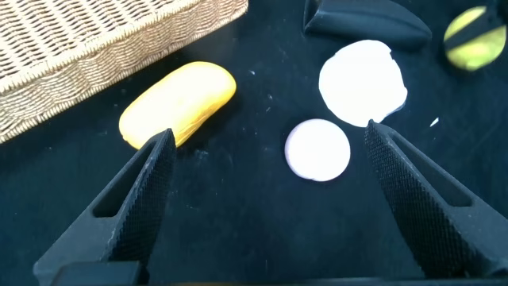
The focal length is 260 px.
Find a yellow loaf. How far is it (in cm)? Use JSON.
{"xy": [186, 98], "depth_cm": 23.5}
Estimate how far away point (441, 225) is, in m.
0.08
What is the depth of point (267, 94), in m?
0.31
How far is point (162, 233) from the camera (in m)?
0.24
